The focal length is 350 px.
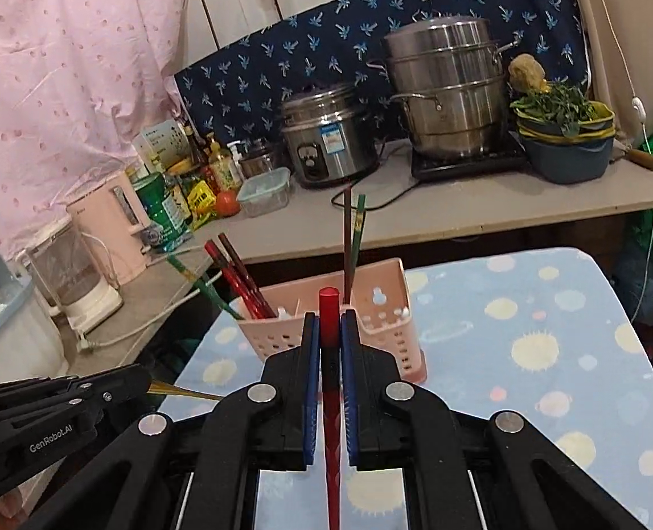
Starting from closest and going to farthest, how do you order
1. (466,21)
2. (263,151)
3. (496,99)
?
(466,21), (496,99), (263,151)

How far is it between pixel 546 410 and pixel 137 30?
1.414 meters

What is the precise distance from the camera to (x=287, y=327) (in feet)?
1.170

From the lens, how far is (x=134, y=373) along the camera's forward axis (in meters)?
0.184

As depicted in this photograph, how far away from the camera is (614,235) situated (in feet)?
2.063

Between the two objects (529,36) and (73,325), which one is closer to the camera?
(73,325)

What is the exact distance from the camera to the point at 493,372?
0.368 meters

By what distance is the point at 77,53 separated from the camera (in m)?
0.742

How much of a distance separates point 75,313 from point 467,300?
77.0 cm

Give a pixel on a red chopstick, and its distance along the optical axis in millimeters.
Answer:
(329,401), 123 millimeters

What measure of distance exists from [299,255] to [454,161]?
410mm

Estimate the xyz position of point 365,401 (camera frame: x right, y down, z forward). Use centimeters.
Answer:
(0.9, 3.3, 8.0)

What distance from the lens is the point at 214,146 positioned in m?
1.090

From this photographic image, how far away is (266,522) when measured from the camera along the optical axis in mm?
296

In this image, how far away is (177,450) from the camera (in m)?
0.066

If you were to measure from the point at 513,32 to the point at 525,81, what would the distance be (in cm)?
28.1

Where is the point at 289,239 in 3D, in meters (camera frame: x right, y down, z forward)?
(-0.080, -0.056, 0.765)

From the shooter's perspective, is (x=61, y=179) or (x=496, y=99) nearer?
(x=496, y=99)
